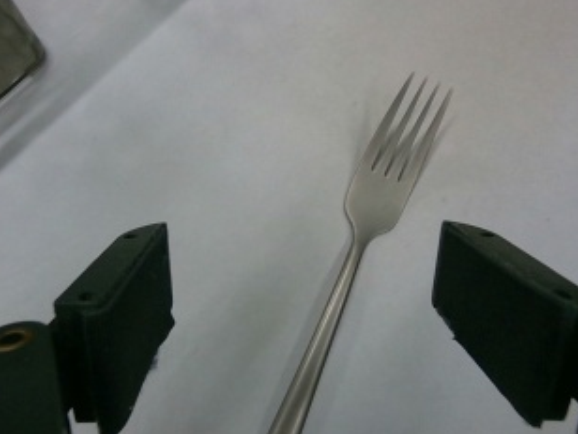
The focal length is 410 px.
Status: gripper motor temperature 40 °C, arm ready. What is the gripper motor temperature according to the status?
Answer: 40 °C.
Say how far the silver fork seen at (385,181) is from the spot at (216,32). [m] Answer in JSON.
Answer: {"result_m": 0.103}
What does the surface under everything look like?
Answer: A plain, whitish flat surface.
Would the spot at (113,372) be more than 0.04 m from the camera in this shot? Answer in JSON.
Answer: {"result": true}
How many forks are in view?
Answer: One.
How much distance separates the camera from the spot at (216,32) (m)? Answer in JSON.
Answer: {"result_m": 0.187}
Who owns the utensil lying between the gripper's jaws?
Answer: Can't tell from the photo.
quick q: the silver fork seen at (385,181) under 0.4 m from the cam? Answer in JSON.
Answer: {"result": true}
